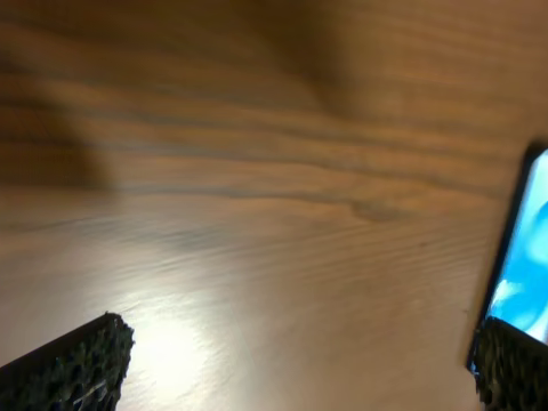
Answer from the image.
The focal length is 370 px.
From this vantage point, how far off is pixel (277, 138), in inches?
5.9
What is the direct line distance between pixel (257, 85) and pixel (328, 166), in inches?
1.8
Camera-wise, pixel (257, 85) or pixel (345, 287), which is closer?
pixel (257, 85)
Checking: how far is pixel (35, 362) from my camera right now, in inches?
2.8
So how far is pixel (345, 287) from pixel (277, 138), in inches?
3.4
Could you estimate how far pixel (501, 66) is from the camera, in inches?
7.4
